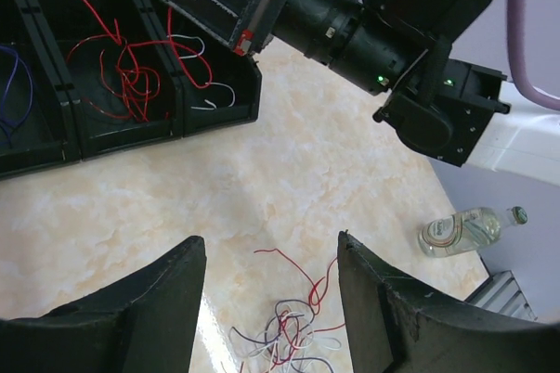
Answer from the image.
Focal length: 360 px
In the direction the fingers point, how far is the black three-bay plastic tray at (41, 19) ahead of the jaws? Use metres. Something like 0.28 m.
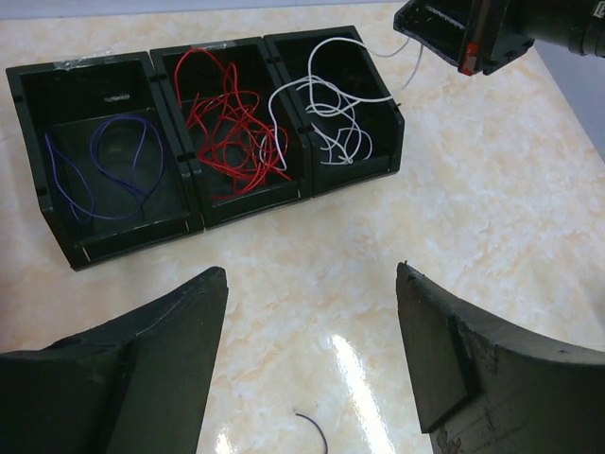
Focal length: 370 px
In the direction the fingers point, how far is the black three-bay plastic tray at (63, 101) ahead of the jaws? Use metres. Something like 0.25 m.
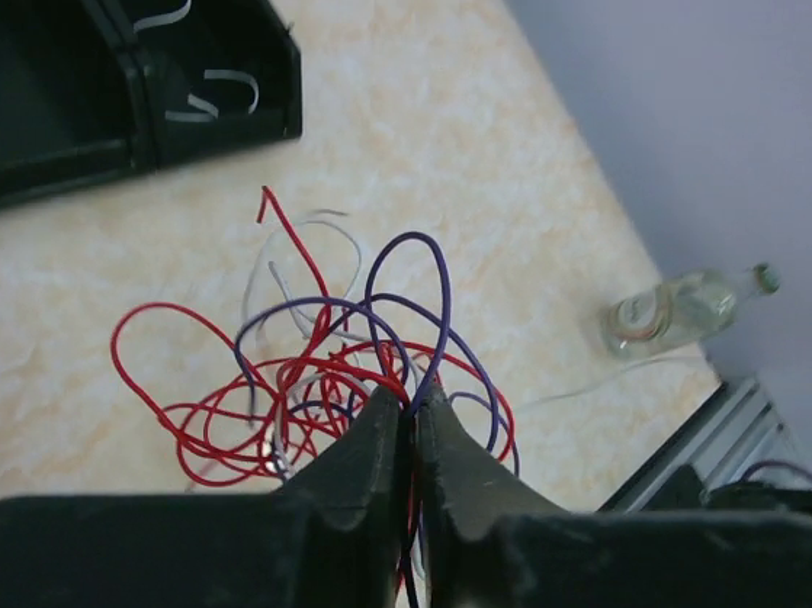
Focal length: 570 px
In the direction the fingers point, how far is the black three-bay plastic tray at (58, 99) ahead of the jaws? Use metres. Something like 0.28 m.
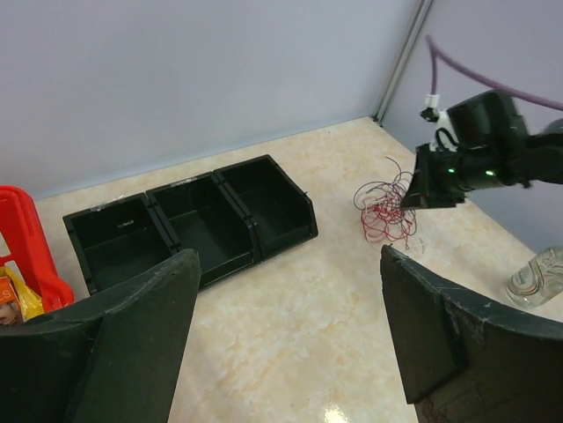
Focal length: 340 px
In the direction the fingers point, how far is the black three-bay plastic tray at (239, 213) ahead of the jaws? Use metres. Something like 0.27 m.
